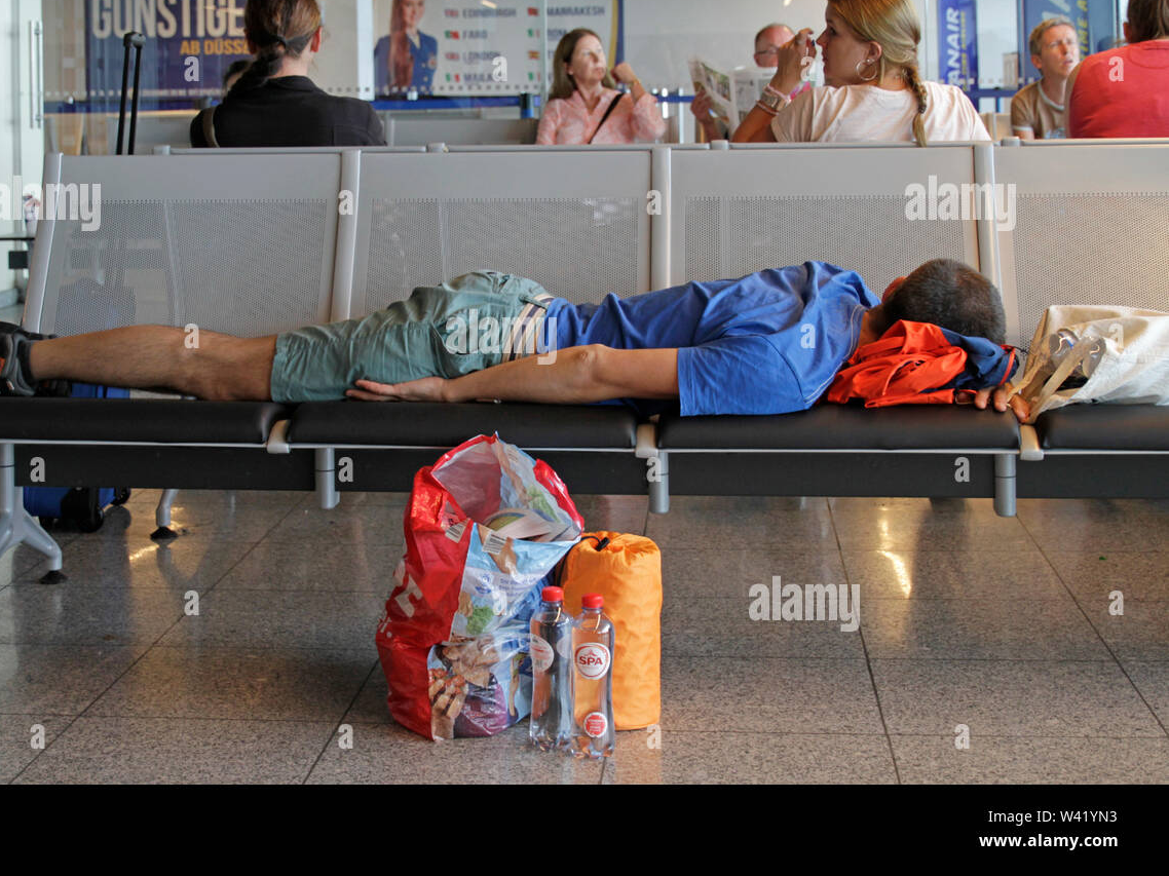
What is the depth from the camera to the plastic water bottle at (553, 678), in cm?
256.1
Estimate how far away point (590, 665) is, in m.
2.492
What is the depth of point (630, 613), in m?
2.625
